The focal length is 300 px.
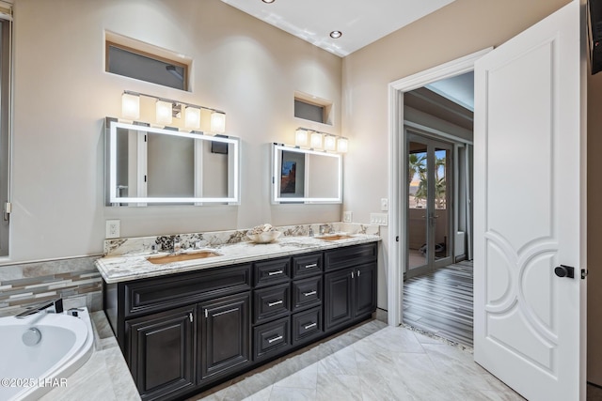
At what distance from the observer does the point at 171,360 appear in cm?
178

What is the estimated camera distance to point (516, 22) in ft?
7.14

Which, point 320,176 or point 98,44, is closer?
point 98,44

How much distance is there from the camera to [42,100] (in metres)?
1.86

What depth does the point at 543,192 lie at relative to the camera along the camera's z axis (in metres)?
1.81

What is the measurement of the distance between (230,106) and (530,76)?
2.24m

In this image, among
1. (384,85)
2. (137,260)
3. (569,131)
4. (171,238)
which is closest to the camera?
(569,131)

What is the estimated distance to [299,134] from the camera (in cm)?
316

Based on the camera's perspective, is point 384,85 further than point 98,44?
Yes

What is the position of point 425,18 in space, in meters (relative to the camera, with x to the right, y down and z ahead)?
(1.16, -1.70, 2.77)

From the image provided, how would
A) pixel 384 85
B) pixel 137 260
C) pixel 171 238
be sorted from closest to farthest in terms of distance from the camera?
pixel 137 260 < pixel 171 238 < pixel 384 85

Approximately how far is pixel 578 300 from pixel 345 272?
64.1 inches

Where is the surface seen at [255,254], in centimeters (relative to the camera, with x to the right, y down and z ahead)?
(-34, 39, 219)

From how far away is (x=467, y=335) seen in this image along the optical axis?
2.79m

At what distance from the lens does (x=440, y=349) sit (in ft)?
8.35

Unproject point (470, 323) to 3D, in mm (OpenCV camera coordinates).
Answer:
(1743, 1265, 3055)

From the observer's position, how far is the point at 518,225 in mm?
1964

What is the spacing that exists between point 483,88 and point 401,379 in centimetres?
224

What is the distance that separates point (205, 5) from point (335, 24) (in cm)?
122

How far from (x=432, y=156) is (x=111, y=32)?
188 inches

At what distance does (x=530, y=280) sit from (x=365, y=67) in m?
2.58

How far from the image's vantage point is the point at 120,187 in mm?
2107

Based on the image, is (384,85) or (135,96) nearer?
(135,96)
